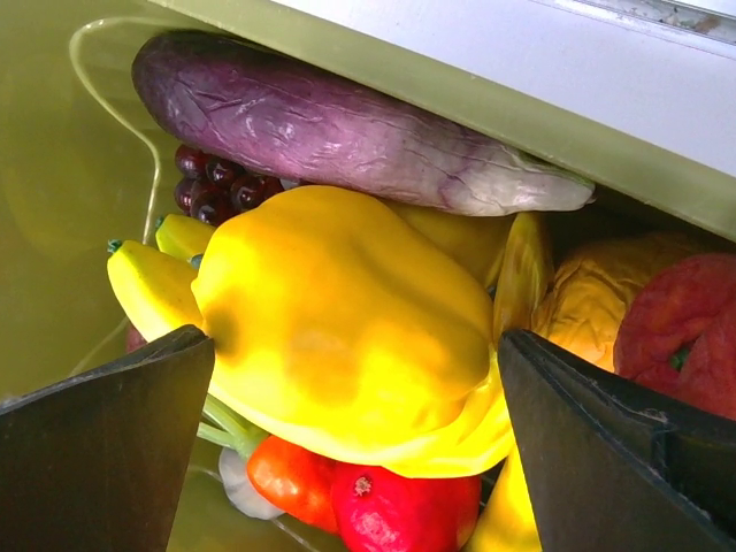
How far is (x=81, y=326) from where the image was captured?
272 mm

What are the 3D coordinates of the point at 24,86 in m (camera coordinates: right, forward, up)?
(-0.130, 0.185, 0.072)

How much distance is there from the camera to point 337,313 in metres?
0.135

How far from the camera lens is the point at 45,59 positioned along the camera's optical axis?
18.2 cm

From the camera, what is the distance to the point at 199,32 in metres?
0.178

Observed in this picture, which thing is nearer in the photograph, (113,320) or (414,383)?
(414,383)

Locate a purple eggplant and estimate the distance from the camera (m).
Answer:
[339,128], 0.156 m

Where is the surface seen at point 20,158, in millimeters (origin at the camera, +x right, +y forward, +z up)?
(-144, 201, 49)

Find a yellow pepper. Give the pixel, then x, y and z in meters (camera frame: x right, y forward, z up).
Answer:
[339,312], at (-0.008, 0.135, -0.010)

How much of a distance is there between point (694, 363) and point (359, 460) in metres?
0.093

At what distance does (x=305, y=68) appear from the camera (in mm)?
165

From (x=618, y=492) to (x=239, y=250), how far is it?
0.336 ft

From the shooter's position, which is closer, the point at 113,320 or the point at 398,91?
the point at 398,91

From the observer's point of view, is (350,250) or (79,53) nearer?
(350,250)

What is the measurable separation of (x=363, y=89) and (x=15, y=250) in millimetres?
176

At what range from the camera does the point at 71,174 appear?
0.226 metres

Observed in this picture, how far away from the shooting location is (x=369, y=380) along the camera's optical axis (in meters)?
0.136

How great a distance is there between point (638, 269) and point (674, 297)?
31mm

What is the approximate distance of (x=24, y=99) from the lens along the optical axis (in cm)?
18.8
